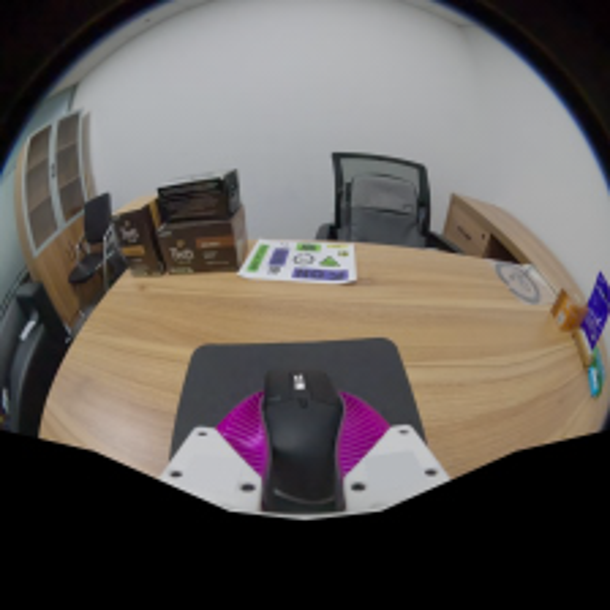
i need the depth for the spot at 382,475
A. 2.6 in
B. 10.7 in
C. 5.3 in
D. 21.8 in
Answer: A
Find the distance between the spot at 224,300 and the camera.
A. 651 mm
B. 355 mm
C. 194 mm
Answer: B
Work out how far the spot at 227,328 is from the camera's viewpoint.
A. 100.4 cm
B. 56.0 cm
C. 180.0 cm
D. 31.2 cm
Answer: D
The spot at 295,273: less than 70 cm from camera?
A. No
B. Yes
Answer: B
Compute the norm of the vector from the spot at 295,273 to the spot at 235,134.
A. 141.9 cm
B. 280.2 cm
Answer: A
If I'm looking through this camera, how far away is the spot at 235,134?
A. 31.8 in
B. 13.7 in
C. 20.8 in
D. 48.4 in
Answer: D
